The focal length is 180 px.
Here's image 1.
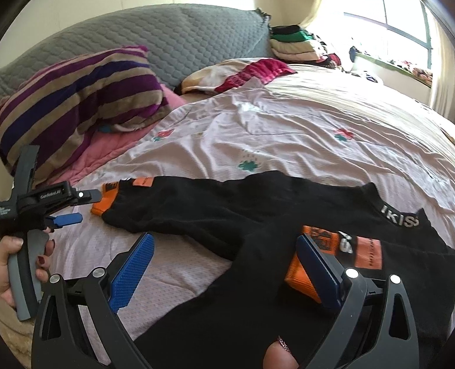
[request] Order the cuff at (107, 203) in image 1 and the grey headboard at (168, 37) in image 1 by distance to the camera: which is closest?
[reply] The cuff.
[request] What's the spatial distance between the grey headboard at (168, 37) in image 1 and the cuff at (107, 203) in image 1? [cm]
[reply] 88.2 centimetres.
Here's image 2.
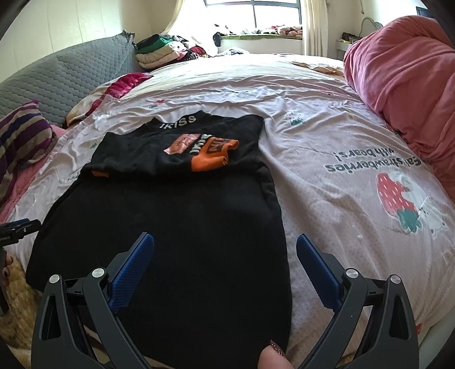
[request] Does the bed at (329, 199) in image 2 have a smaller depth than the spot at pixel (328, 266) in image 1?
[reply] No.
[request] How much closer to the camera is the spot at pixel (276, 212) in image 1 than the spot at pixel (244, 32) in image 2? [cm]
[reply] 186.5 centimetres.
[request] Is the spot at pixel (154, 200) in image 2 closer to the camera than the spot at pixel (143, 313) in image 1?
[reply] No.
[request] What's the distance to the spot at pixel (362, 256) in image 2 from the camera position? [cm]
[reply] 12.8 centimetres.
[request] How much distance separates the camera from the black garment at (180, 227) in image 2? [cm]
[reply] 19.9 centimetres.
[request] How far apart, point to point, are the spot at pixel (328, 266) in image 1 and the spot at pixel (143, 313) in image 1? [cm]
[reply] 20.2 centimetres.
